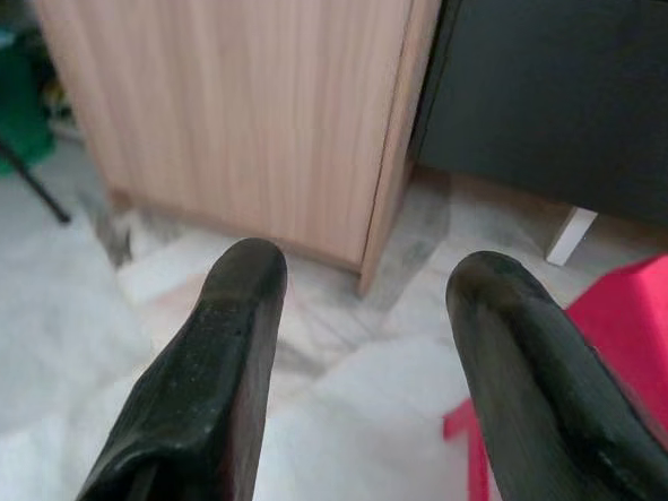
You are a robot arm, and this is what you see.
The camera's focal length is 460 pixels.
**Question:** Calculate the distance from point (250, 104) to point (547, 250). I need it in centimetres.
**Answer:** ~73.8 centimetres

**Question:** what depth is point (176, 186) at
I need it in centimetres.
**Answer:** ~87.4 centimetres

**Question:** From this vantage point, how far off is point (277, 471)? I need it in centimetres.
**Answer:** ~67.5 centimetres

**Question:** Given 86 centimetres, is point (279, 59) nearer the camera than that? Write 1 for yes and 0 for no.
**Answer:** 1

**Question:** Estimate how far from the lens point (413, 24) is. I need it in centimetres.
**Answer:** ~53.8 centimetres

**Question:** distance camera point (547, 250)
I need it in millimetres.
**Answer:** ~1041 millimetres

